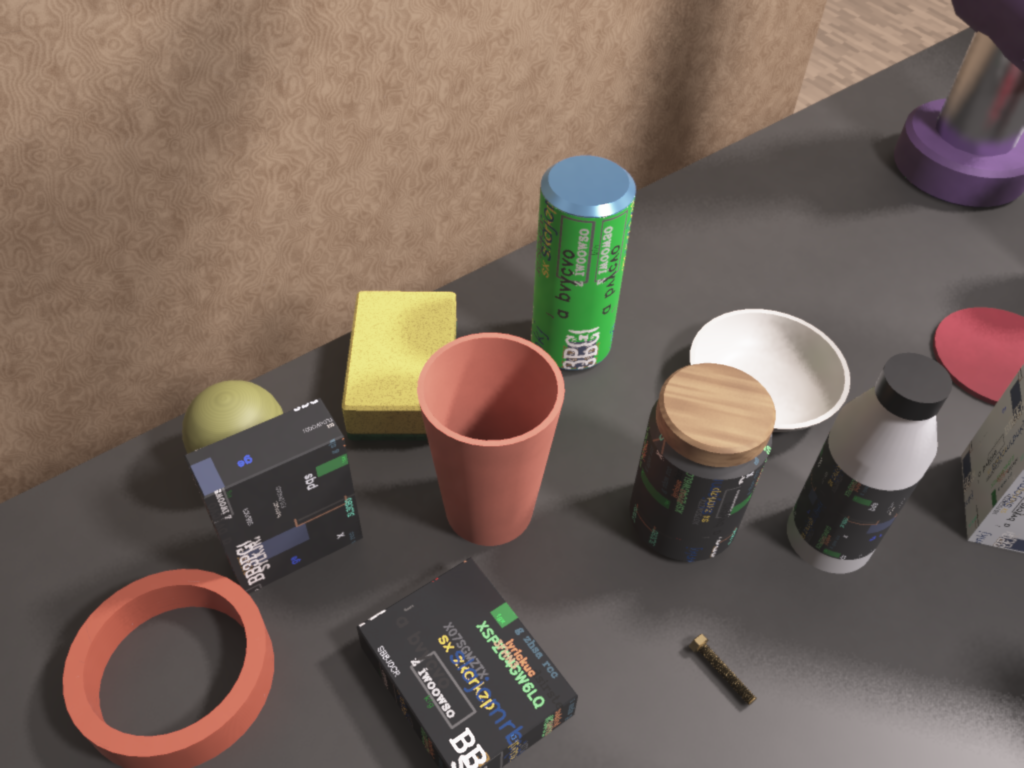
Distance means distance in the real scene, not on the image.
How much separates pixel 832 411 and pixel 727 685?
0.590ft

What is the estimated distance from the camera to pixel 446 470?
0.459 m

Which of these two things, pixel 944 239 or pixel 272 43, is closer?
pixel 944 239

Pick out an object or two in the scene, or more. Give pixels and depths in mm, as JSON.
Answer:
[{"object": "can", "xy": [580, 258], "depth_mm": 520}, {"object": "bowl", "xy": [779, 362], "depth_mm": 602}]

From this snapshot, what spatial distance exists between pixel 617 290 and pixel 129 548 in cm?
31.5

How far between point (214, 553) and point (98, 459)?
10.1 cm

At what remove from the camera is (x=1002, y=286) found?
66.0 centimetres

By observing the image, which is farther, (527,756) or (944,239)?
(944,239)

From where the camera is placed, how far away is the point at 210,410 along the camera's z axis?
0.500 m

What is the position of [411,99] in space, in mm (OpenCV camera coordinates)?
(-97, -275, 891)

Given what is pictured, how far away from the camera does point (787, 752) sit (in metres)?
0.445

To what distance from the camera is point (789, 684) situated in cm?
46.6

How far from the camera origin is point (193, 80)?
29.12 inches

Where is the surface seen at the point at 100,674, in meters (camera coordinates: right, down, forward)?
(-0.204, 0.144, 0.458)

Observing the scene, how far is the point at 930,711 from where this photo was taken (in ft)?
1.507

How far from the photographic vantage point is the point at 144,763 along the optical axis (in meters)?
0.420

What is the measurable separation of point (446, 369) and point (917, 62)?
2.065 ft

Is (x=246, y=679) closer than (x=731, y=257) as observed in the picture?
Yes
